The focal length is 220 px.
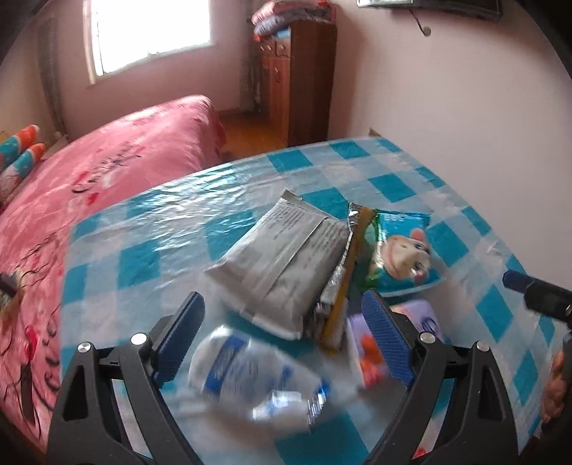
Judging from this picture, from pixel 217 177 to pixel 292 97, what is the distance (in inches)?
48.15

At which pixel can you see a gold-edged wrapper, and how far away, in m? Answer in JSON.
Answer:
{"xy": [343, 272], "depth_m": 0.163}

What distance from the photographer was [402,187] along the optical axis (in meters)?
0.281

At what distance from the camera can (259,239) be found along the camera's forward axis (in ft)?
0.630

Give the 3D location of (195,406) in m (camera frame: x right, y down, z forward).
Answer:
(-0.064, 0.128, 0.114)

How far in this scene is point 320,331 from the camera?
146mm

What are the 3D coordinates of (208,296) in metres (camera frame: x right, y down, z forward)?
(-0.065, 0.055, 0.179)

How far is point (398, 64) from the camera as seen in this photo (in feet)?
2.100

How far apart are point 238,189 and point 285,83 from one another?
1312 millimetres

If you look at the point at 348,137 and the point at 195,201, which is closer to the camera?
the point at 195,201

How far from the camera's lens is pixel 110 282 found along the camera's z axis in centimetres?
18.1

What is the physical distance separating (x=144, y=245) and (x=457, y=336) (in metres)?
0.341

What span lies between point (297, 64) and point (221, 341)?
1.436 meters

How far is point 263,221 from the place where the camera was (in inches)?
8.42

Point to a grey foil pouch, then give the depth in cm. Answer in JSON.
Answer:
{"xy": [282, 261], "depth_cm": 17.5}

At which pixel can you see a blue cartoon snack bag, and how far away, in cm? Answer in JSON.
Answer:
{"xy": [404, 254], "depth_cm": 16.5}

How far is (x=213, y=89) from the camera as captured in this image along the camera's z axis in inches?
73.65

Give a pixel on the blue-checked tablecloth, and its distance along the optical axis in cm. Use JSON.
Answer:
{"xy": [143, 257], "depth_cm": 20.4}

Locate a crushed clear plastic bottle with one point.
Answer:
(257,382)

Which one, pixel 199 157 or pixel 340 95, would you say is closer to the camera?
pixel 199 157

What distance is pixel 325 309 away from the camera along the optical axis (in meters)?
0.152

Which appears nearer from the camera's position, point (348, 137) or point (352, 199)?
point (352, 199)
